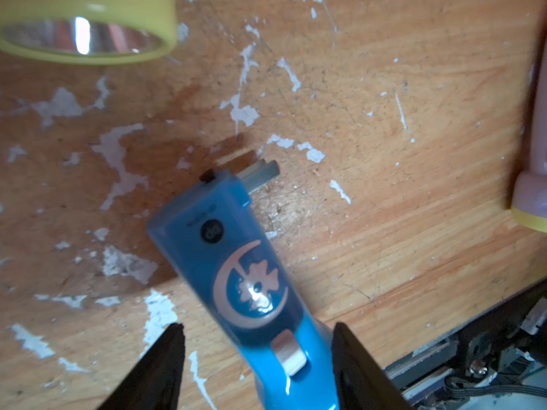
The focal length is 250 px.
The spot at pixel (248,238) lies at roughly 9.0 centimetres from the camera.
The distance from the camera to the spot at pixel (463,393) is 24.5 centimetres.
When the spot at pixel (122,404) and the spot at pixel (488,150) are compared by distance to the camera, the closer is the spot at pixel (122,404).
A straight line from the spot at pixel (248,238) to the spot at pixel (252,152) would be 4.0 centimetres long.
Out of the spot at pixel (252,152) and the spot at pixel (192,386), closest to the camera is the spot at pixel (252,152).
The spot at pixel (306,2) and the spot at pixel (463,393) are 32.0 centimetres apart.
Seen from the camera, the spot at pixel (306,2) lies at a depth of 10.1 centimetres.
